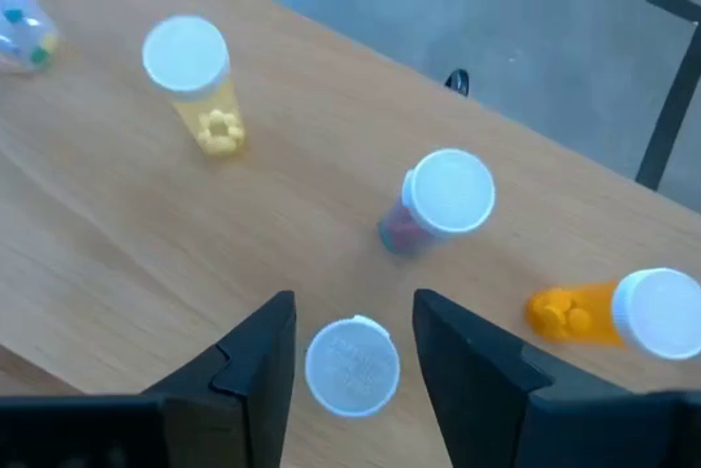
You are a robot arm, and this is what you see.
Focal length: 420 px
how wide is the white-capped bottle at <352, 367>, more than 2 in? nope
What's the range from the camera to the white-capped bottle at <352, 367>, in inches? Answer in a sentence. By my estimate, the white-capped bottle at <352, 367> is 4.6 in from the camera.
